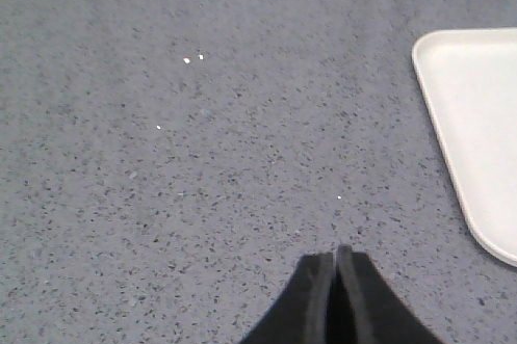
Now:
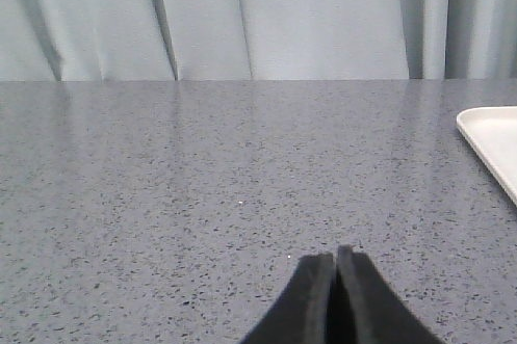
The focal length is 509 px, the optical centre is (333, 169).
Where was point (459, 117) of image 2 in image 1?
[415, 49]
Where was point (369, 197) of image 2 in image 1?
[316, 183]
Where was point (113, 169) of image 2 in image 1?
[31, 136]
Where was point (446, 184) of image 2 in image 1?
[395, 158]
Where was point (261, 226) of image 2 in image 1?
[203, 233]
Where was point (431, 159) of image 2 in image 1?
[382, 114]
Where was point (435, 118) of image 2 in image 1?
[391, 36]
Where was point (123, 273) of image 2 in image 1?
[65, 315]
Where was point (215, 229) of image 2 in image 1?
[155, 239]
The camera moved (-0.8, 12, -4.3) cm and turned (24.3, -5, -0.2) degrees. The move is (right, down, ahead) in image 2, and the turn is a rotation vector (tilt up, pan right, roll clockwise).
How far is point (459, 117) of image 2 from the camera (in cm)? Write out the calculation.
In image 1: (415, 49)
Lens distortion: small
Without the rotation = (415, 49) rotated by (-24.3, 5, 0.2) degrees = (461, 269)
Disparity in y = 269 - 117 = 152 px
Pixels from centre = 269 - 169 = 100 px
Depth = (focal length · move down - pixels from centre · move ahead) / disparity = (509 · 12 - 100 · (-4.3)) / 152 = (6108 - (-430)) / 152 = 6538 / 152 = 43.0 cm
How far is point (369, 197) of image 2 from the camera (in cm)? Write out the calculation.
In image 1: (316, 183)
Lens distortion: small
Without the rotation = (316, 183) rotated by (-24.3, 5, 0.2) degrees = (361, 416)
Disparity in y = 416 - 197 = 219 px
Pixels from centre = 416 - 169 = 247 px
Depth = (focal length · move down - pixels from centre · move ahead) / disparity = (509 · 12 - 247 · (-4.3)) / 219 = (6108 - (-1062.1)) / 219 = 7170.1 / 219 = 32.7 cm
